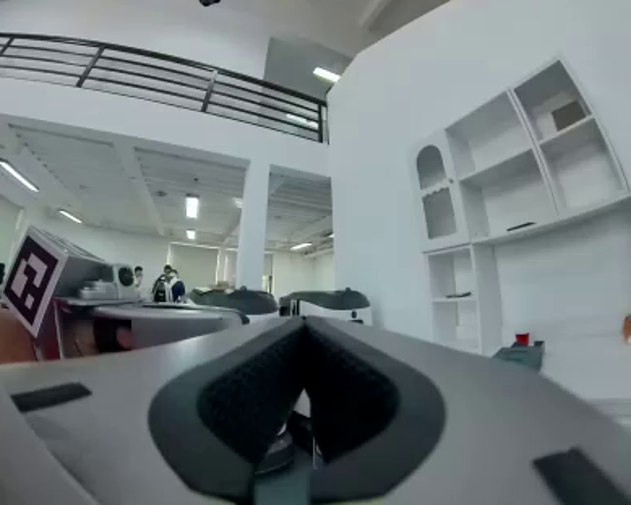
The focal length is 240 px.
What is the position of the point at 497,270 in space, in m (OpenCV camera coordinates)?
(0.933, 0.135, 1.137)

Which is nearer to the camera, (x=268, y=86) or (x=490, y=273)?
(x=490, y=273)

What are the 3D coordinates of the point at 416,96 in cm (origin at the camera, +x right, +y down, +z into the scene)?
(80.3, -116.5, 156.1)

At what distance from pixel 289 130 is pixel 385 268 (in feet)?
7.00

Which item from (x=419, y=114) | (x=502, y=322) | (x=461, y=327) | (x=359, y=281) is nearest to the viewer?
(x=502, y=322)

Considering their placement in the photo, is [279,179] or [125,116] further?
[279,179]

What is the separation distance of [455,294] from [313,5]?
5.05m

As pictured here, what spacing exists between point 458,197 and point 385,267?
903mm

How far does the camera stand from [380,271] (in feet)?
6.37

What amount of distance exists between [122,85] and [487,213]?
11.714 ft

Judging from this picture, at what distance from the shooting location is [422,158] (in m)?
1.27

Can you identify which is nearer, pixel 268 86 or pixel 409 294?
pixel 409 294

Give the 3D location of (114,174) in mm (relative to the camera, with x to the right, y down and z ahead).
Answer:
(-2814, -929, 2706)

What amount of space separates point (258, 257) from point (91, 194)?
3.76 meters

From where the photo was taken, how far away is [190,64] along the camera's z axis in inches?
82.87

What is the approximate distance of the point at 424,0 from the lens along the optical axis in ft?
8.74

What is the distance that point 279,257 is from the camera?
7405 mm

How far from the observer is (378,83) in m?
1.94

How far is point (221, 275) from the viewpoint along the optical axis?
6.68m

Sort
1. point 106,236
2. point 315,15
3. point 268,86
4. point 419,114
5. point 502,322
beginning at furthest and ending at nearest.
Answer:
1. point 106,236
2. point 315,15
3. point 268,86
4. point 419,114
5. point 502,322

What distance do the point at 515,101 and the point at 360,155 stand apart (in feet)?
4.99

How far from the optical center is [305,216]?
464.4 centimetres

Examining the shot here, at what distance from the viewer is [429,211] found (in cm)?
125.1
